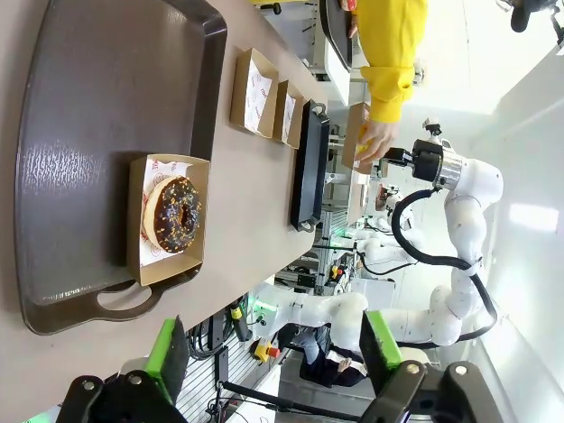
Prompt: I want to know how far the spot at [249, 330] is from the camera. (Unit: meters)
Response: 1.01 meters

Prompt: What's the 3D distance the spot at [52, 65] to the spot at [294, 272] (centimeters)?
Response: 260 centimeters

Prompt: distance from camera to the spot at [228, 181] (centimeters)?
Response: 56 centimeters

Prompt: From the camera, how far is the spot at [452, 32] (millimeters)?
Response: 4091 millimeters

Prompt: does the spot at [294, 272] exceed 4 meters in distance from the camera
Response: No

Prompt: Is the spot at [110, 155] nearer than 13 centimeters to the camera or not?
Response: No

